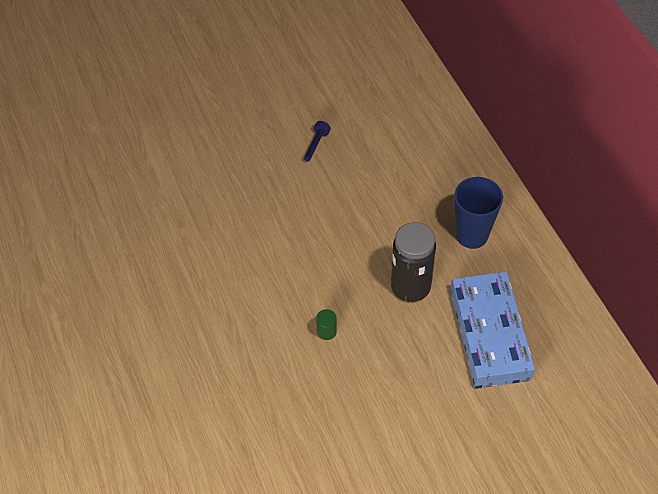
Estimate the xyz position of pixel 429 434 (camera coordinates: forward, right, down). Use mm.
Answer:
(1493, 148, 274)

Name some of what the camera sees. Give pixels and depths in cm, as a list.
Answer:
- cup (476, 202): 165.6 cm
- cylinder (326, 324): 155.0 cm

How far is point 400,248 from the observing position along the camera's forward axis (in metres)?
1.51

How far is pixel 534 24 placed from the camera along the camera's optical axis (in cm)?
206.9

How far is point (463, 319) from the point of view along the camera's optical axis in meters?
1.55

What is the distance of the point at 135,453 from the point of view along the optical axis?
1.49m

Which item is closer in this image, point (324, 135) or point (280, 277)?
point (280, 277)

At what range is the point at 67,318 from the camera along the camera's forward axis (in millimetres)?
1614

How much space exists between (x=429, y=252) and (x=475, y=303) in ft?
0.41

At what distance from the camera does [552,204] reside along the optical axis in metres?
2.28

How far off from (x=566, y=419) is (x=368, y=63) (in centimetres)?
77.0

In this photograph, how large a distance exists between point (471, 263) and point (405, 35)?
524 mm

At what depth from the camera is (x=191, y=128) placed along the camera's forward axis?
182.6 centimetres

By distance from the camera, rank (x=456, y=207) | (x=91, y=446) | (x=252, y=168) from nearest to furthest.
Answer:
(x=91, y=446) < (x=456, y=207) < (x=252, y=168)

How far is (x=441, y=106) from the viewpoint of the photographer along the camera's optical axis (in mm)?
1842

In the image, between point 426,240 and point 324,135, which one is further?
point 324,135

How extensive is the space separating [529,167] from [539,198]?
0.08 m

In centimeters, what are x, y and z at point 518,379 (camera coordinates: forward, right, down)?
(152.8, 28.4, 19.9)
